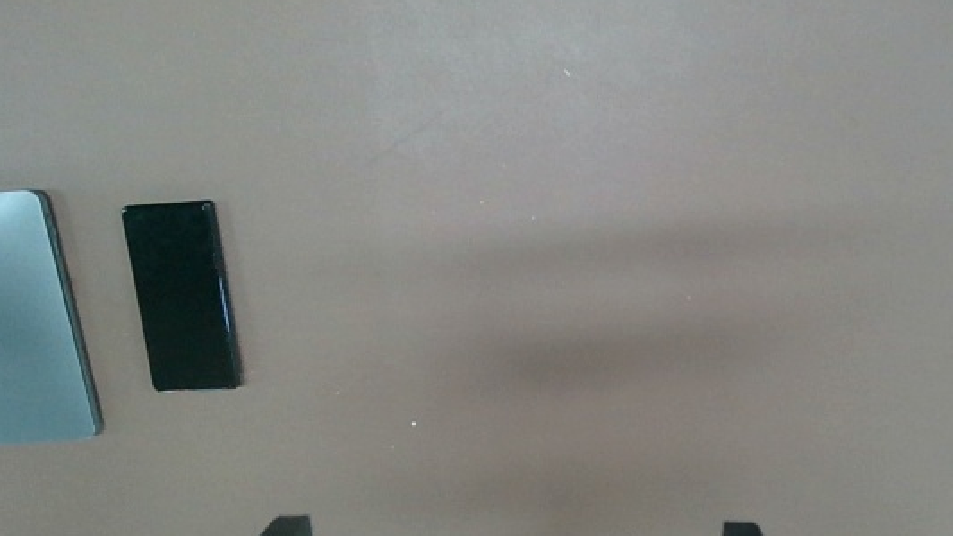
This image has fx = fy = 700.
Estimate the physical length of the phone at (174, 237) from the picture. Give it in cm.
15.5cm.

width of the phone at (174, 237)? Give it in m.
0.076m.

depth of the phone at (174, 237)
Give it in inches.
21.7in.

